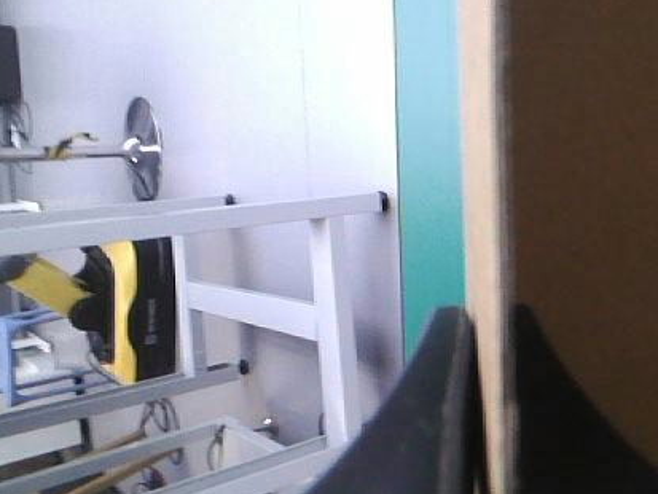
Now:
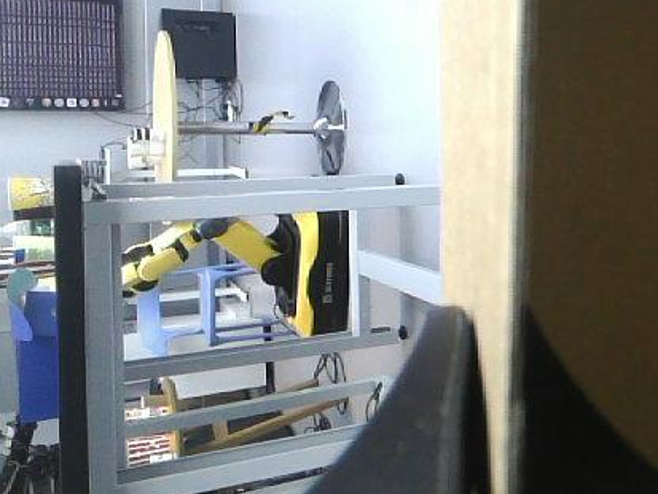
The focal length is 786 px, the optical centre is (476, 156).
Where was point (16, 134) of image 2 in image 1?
out of view
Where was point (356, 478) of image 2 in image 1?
on the gripper
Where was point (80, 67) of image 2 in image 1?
out of view
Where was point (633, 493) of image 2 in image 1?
on the gripper
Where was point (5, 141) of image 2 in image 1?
out of view
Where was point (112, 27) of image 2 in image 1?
out of view
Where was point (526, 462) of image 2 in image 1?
on the gripper
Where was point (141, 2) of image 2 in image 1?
out of view
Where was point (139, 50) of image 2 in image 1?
out of view
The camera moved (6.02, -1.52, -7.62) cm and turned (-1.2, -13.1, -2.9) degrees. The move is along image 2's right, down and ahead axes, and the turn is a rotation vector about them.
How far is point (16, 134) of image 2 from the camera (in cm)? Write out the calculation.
Match in image 1: out of view, so can't triangulate
Estimated depth ≈ 395.2 cm
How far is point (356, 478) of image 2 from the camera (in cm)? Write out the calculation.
Match in image 1: it moves with the camera, so can't triangulate
Estimated depth ≈ 7.4 cm
